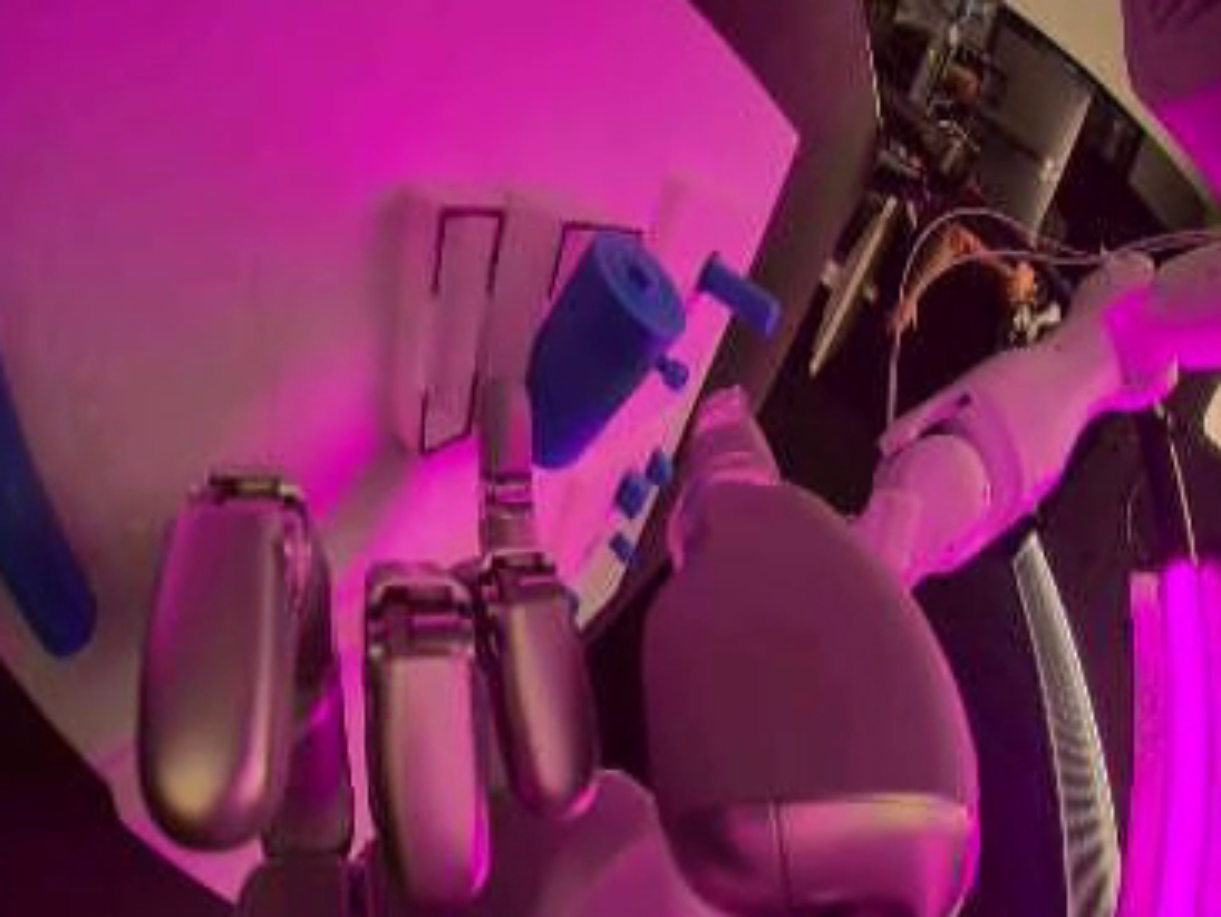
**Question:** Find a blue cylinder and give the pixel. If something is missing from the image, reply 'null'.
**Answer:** <603, 339>

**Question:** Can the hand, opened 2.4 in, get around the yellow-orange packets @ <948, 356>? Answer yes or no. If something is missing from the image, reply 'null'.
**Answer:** null

